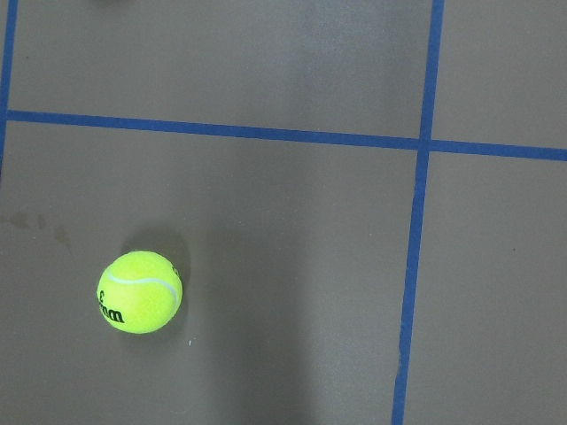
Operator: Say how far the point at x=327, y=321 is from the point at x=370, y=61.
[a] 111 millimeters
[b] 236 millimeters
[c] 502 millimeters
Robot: b
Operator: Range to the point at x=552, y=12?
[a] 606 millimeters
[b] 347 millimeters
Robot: b
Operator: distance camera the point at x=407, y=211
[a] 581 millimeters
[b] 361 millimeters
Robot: b
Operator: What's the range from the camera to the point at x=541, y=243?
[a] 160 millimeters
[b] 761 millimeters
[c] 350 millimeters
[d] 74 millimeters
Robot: c
